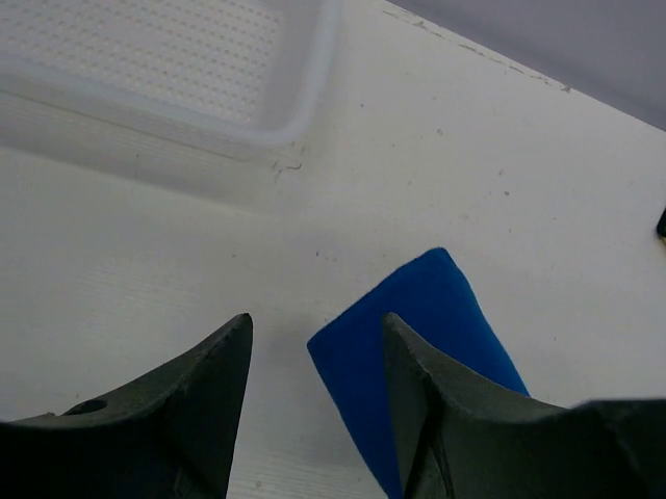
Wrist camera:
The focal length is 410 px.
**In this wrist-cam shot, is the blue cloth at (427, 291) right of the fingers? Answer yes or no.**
Yes

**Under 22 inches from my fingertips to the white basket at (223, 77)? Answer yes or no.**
Yes

